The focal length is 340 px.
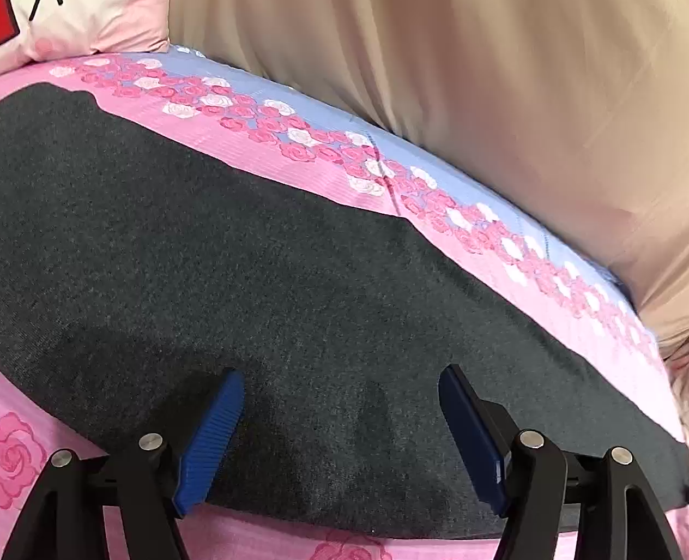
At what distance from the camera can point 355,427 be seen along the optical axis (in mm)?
137

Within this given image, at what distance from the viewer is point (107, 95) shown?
23.8 centimetres

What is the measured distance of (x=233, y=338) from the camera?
0.448ft

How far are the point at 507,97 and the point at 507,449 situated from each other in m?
0.405

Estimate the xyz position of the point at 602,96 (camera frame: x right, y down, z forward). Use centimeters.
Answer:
(31.1, -22.4, 27.2)

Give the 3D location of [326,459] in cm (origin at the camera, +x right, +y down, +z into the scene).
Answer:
(-0.7, 7.2, 12.1)

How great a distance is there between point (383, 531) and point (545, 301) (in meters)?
0.328

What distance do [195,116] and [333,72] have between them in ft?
0.723

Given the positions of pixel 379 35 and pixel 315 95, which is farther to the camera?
pixel 315 95

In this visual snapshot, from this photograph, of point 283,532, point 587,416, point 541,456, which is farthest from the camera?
point 587,416

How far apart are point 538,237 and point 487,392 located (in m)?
0.375

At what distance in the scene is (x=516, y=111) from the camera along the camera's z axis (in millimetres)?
342

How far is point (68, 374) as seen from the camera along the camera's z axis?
8.8 cm

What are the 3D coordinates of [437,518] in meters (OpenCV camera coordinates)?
(0.042, 0.107, 0.120)

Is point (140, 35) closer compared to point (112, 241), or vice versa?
point (112, 241)

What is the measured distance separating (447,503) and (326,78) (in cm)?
48.4

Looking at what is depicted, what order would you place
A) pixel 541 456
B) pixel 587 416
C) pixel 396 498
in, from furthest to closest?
pixel 587 416
pixel 396 498
pixel 541 456

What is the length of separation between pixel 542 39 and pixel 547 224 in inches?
12.51

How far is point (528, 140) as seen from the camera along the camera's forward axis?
14.47 inches

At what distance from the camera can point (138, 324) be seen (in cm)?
11.7

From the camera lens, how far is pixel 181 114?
264mm

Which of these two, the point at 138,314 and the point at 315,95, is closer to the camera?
the point at 138,314

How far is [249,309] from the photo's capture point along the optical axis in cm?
15.0
